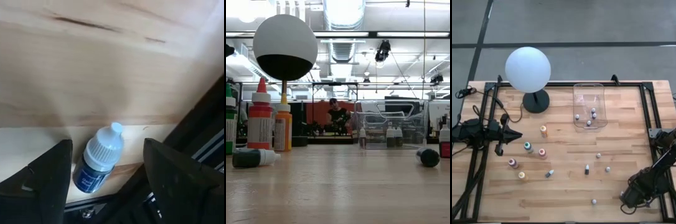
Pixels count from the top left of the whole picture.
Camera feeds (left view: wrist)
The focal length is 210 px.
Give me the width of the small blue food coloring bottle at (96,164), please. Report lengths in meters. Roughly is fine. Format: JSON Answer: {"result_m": 0.02}
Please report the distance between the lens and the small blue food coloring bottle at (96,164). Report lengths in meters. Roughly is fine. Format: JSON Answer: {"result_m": 0.11}
